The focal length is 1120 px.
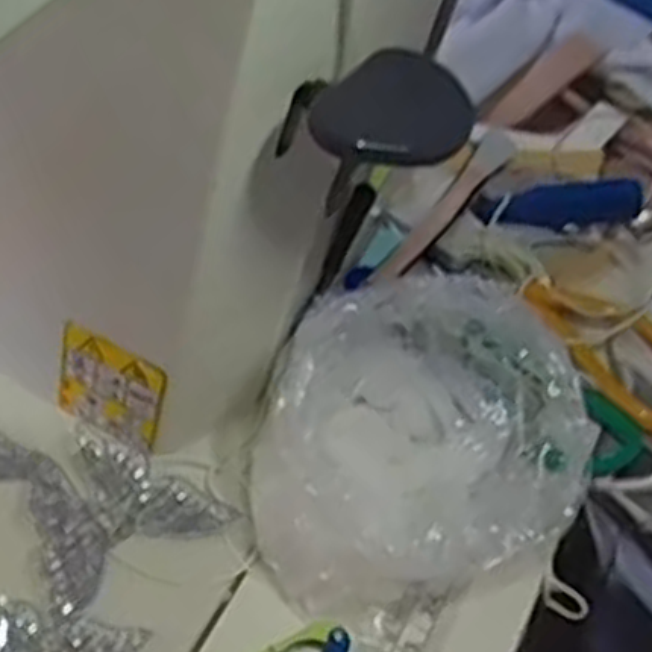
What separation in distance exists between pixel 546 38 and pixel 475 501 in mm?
371

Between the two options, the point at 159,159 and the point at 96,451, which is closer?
the point at 159,159

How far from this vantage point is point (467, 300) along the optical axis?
0.465m

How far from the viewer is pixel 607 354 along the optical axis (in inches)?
23.14

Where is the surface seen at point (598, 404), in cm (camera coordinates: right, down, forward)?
(13.0, 3.7, 54.6)

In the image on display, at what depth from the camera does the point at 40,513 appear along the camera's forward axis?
0.457 m

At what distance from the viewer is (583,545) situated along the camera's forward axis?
0.547 m

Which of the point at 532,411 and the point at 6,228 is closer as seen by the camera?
the point at 6,228

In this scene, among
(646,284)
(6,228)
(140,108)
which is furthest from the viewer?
(646,284)

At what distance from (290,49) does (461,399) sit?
0.208m

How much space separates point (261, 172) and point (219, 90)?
0.045m

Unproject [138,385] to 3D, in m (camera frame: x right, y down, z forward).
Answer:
(-0.079, 0.025, 0.467)

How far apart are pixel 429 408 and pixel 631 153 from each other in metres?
0.285

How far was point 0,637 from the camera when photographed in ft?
1.358

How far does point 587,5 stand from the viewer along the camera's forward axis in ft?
2.516

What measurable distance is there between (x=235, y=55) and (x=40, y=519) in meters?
0.216

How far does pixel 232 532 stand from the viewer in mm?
473

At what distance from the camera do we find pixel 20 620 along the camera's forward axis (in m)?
0.420

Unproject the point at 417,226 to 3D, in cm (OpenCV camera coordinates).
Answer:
(4.9, -5.4, 61.5)

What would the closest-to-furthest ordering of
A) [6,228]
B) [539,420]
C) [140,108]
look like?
[140,108] → [6,228] → [539,420]

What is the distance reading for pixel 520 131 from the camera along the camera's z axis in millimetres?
710

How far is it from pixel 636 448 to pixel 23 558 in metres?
0.288
